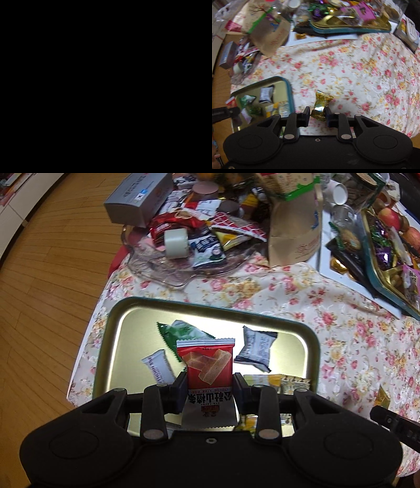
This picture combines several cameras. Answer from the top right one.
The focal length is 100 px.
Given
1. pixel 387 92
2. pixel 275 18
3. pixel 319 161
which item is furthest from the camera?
pixel 275 18

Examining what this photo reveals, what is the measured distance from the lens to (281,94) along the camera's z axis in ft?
0.908

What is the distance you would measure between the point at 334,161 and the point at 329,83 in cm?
22.9

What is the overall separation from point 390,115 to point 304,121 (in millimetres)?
252

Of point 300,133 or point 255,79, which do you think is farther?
point 255,79

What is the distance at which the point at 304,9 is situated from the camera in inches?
11.16

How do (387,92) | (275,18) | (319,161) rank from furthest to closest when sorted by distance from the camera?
(275,18)
(387,92)
(319,161)

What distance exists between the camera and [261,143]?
4.4 centimetres

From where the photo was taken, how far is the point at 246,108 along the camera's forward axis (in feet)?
0.950

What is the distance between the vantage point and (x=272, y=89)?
0.281 metres

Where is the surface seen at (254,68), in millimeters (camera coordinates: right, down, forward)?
(-235, -61, 300)

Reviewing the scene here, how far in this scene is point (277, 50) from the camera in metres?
0.304

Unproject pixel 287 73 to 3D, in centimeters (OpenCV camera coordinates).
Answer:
(-9.6, -3.6, 28.9)

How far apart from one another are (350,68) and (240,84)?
414 mm

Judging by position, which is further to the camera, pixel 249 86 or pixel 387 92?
pixel 249 86

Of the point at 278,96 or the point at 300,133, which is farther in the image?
the point at 278,96

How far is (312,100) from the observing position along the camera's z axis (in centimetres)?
25.9

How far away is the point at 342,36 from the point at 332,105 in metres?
0.209

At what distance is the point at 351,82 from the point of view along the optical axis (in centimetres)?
25.1

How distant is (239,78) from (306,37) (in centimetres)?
30.9

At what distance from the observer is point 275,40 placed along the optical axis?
0.912 feet

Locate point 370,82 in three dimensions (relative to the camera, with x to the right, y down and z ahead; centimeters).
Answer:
(14.2, -0.7, 24.1)

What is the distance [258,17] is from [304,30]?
171 millimetres
